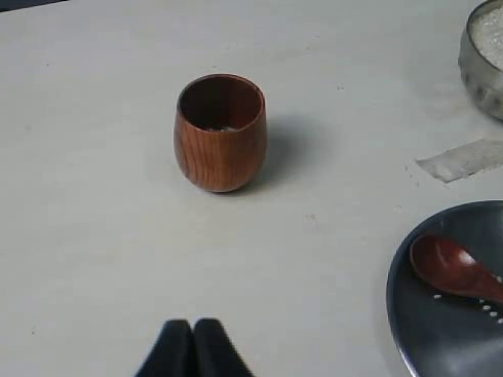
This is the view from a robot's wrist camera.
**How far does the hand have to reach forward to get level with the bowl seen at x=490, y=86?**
35.0 cm more.

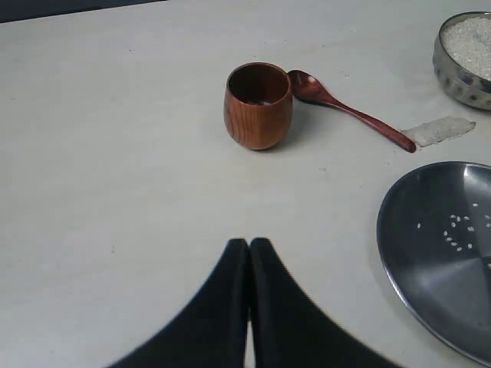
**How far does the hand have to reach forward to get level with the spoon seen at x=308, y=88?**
37.8 cm more.

